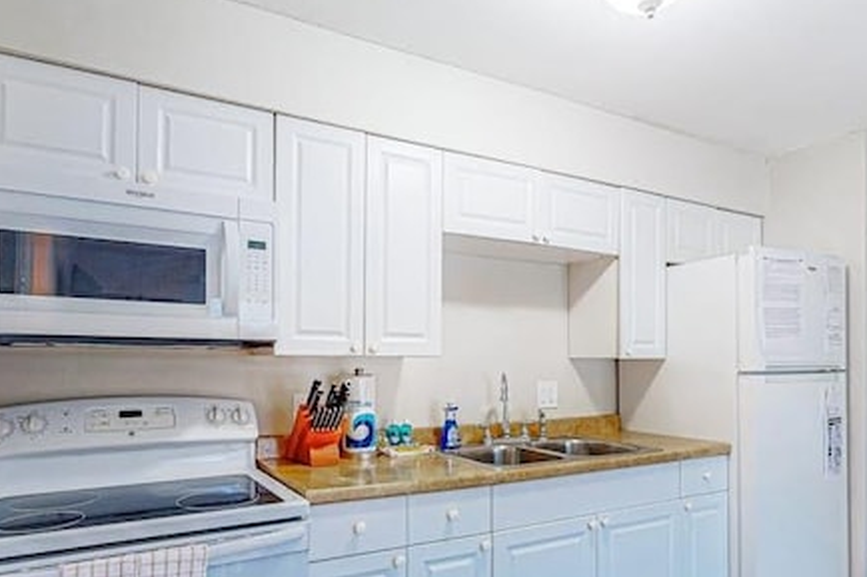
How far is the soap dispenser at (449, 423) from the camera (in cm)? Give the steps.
Edge pixels: (451, 402), (449, 450)
Real size ≈ 20.2 cm
Size in the image = √((451 − 449)² + (450 − 402)²) = 48 px
Focal length ≈ 580 px
Distance = focal length × real size / size in the image = 580 × 20.2 / 48 = 244.1 cm
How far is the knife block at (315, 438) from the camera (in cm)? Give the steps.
Edge pixels: (305, 404), (293, 462)
Real size ≈ 20.8 cm
Size in the image = √((305 − 293)² + (462 − 404)²) = 59 px
Distance = focal length × real size / size in the image = 580 × 20.8 / 59 = 204.5 cm
